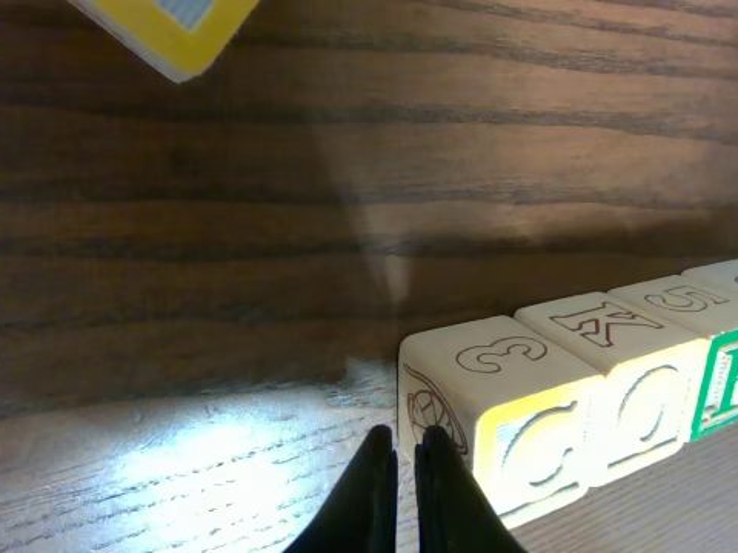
[request] From the camera, how far is the yellow-edged cube @ (x=177, y=23)?
A) 5.0 centimetres
B) 1.3 centimetres
C) 2.5 centimetres
[reply] A)
[request] i need the depth for the point at (x=728, y=66)
A) 5.4 centimetres
B) 18.2 centimetres
C) 8.1 centimetres
D) 12.1 centimetres
[reply] D)
[request] What's the depth of the point at (x=196, y=427) in this frame?
A) 9.7 centimetres
B) 5.6 centimetres
C) 16.8 centimetres
D) 29.3 centimetres
[reply] A)
[request] camera to the point at (x=420, y=384) distance pls
A) 5.3 centimetres
B) 10.0 centimetres
C) 18.7 centimetres
D) 35.0 centimetres
[reply] B)
[request] Is the point at (x=83, y=100) nearer to the point the photo was taken from than the point at (x=688, y=214)?
A) No
B) Yes
[reply] B)
[request] Tell me the distance between the yellow-edged cube @ (x=177, y=23) and the point at (x=196, y=427).
A) 3.8 centimetres
B) 7.3 centimetres
[reply] B)
[request] How far off is the point at (x=342, y=103) from whoever took this picture?
A) 8.8 centimetres
B) 12.6 centimetres
[reply] A)
[request] What's the depth of the point at (x=532, y=394) in this frame?
A) 16.8 centimetres
B) 8.6 centimetres
[reply] B)
